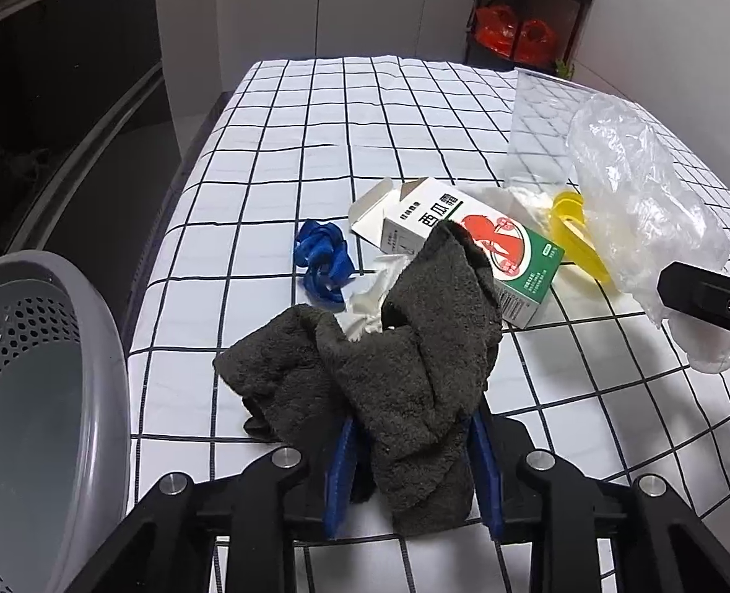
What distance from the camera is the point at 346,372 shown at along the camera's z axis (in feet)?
0.328

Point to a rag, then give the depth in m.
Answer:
[401,361], 0.100 m

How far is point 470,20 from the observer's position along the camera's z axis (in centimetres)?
97.5

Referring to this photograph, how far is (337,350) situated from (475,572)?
4.42 inches

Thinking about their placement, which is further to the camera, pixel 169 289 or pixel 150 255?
pixel 150 255

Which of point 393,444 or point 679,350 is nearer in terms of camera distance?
point 393,444

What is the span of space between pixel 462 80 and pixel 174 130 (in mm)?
739

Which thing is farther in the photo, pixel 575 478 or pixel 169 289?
pixel 169 289

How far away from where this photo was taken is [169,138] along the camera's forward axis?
792mm

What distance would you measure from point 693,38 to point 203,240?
0.916 metres

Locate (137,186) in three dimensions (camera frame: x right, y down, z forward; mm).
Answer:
(-469, -217, 652)

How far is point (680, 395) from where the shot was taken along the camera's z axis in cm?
16.8

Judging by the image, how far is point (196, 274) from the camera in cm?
21.1

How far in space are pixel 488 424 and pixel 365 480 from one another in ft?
0.237

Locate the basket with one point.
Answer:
(10, 434)

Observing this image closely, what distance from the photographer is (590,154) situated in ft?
0.390

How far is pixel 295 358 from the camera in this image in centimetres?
12.2

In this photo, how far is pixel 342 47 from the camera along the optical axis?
1120 millimetres

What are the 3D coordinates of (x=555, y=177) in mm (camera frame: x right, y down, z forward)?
(160, -103, 285)
